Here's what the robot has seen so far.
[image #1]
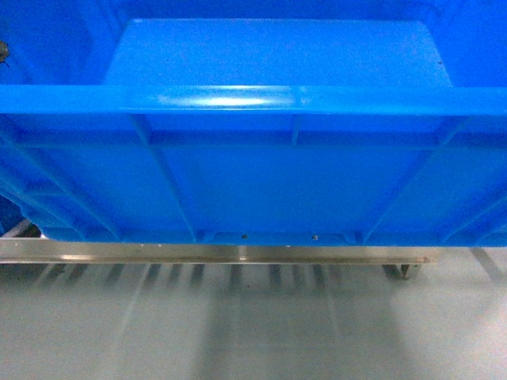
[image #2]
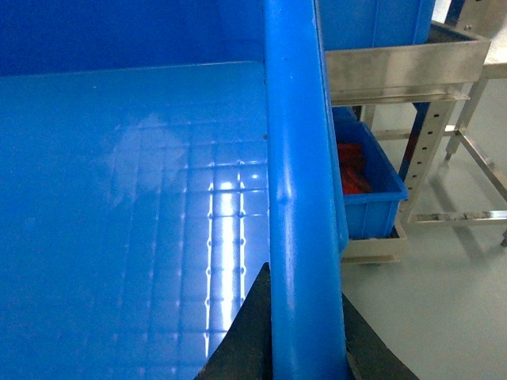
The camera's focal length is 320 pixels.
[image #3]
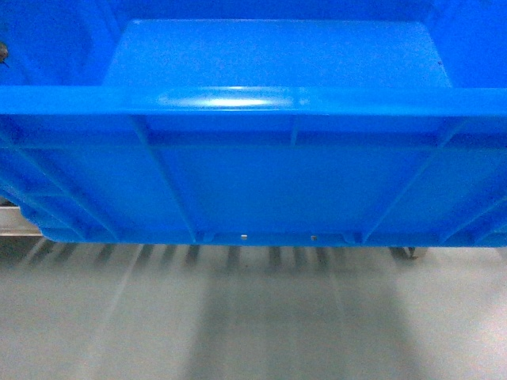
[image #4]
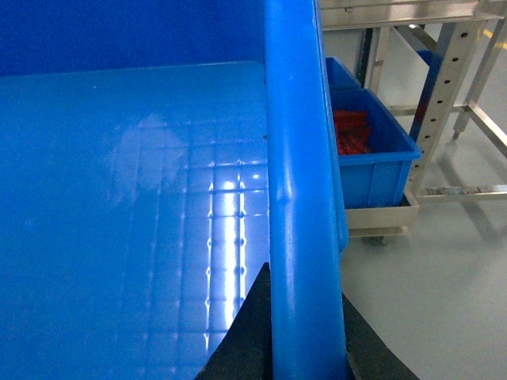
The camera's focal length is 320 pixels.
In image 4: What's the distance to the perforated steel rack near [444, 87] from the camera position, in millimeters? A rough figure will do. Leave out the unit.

722

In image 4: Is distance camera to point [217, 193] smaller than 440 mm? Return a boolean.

true

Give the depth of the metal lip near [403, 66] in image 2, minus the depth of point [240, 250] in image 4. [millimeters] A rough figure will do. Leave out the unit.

330

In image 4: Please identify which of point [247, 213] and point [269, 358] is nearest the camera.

point [269, 358]

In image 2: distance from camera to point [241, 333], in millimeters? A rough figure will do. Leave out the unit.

69

